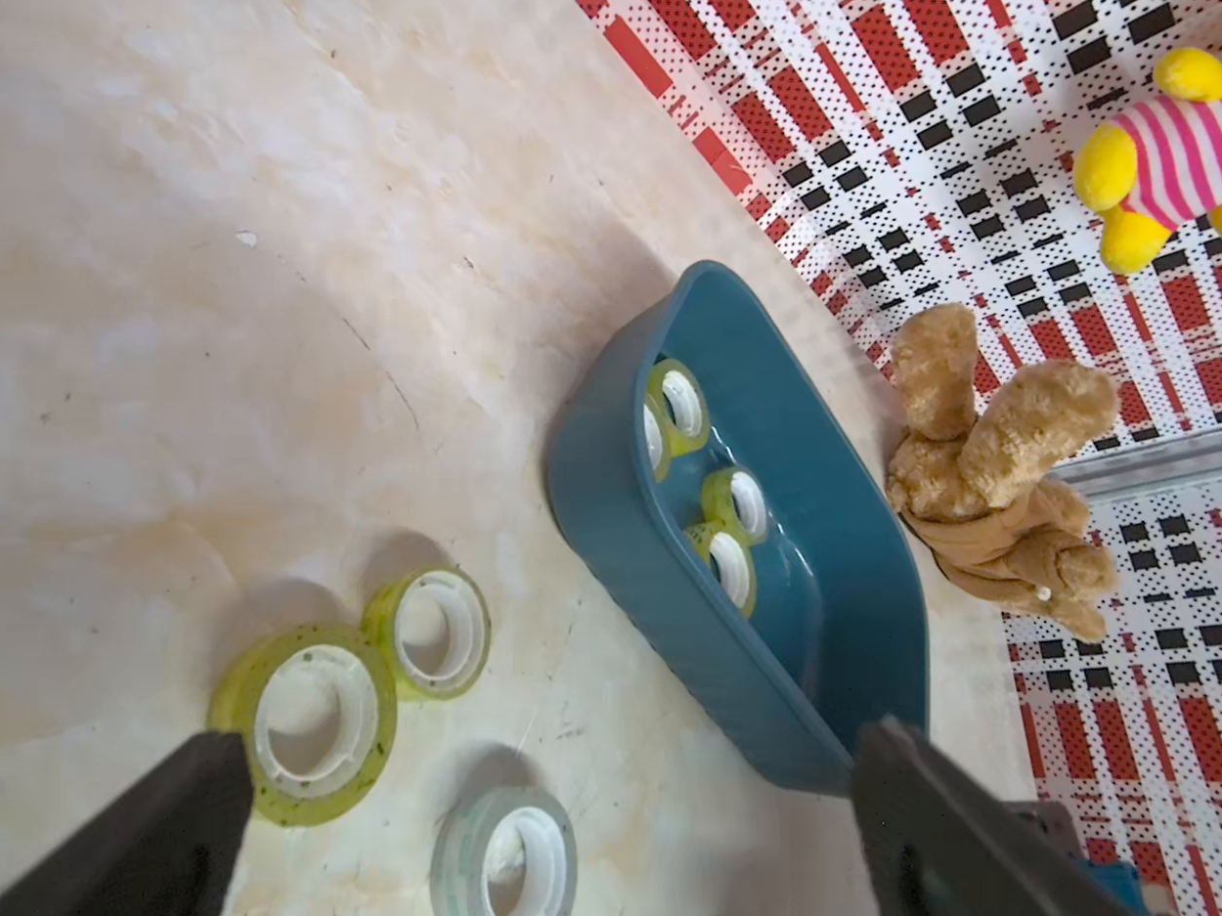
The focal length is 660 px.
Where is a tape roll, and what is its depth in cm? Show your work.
Position in the image: (320, 754)
Edges: (266, 639), (359, 801)
Apparent size = sqrt((359 - 266)**2 + (801 - 639)**2) = 187 px
True size ~ 4.9 cm
Depth = focal length * true size / apparent size = 660 * 4.9 / 187 = 17.3 cm
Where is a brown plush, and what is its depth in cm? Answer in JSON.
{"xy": [998, 517], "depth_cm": 53.3}
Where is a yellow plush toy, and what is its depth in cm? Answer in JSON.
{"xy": [1200, 143], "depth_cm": 40.8}
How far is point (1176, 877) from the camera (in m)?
0.59
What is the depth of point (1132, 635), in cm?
69.4
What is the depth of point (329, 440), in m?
0.23
